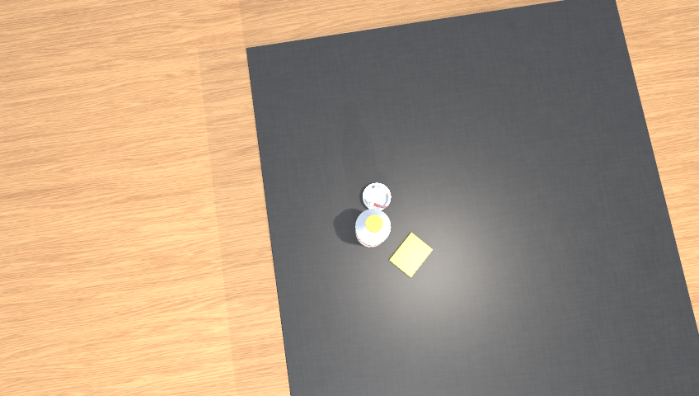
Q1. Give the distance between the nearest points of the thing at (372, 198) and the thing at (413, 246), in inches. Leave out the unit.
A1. 3

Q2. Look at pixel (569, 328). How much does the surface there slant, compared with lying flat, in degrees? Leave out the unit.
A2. 0

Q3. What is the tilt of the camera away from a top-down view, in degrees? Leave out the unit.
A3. 8

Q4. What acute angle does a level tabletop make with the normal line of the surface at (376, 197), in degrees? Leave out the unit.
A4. 90

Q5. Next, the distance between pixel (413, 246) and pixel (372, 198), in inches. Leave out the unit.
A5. 5

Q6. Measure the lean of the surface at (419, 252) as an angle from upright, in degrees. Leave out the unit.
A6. 90

